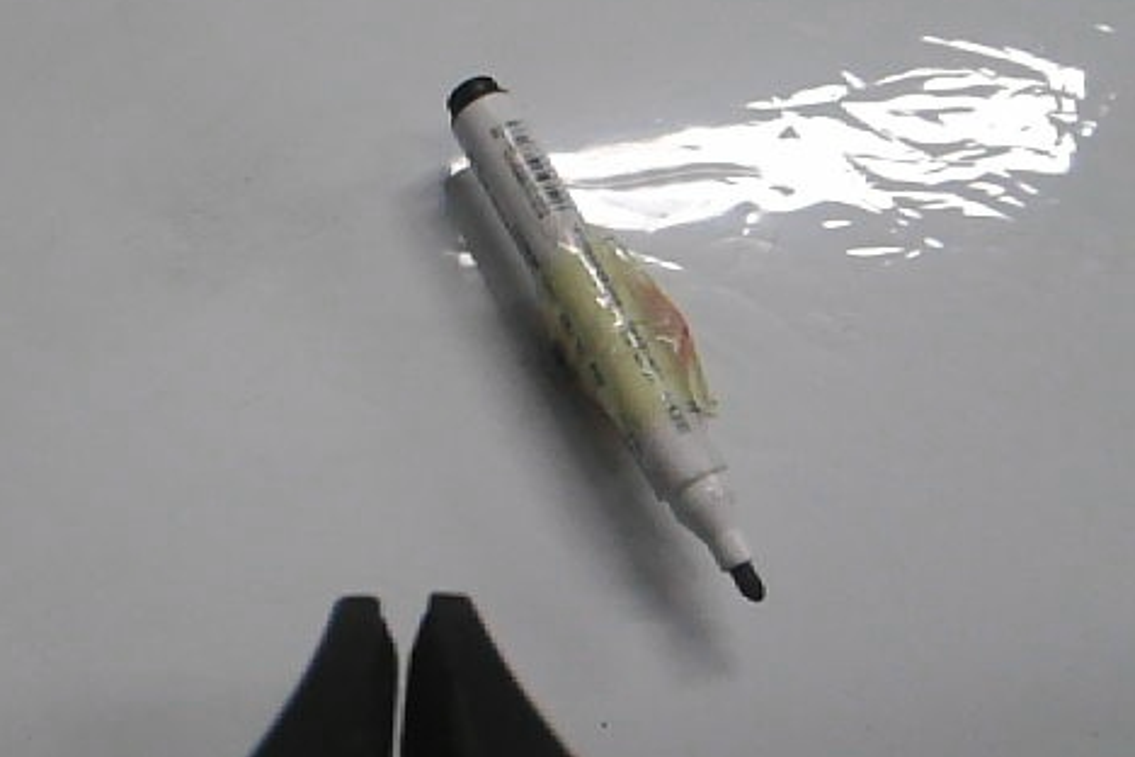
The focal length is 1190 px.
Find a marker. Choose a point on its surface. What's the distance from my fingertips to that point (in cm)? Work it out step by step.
Where the fingertips would meet: at (397, 682), depth ≈ 11.6 cm
Marker: at (612, 323), depth ≈ 25.2 cm
Ahead = object depth − fingertip depth = 25.2 − 11.6 = 13.6 cm
Right of the fingertips ≈ 4.5 cm
Down from the fingertips ≈ -3.7 cm
Distance = √(ahead² + right² + down²) = √(13.6² + 4.5² + (-3.7)²) = 14.8 cm
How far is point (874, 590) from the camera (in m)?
0.257
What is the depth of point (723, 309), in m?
0.282
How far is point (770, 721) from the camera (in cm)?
24.7
